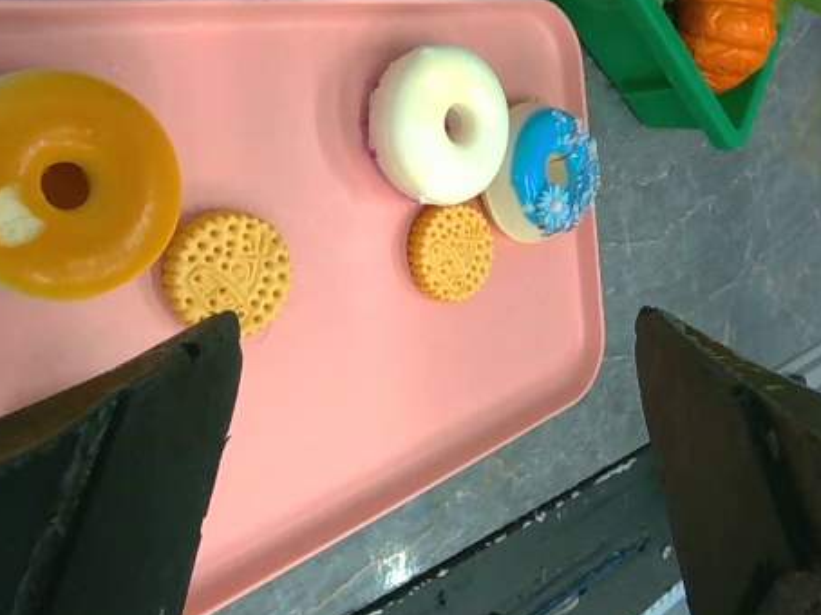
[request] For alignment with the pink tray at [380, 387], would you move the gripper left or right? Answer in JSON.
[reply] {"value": "left"}
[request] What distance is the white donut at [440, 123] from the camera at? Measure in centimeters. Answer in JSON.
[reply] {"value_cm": 29.3}
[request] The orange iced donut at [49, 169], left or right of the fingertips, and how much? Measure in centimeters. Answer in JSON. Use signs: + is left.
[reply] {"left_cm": 11.2}
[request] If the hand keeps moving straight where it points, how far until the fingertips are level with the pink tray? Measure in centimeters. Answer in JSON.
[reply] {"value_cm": 7.4}
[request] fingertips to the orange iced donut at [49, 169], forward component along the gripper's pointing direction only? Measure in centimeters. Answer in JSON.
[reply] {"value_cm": 6.5}
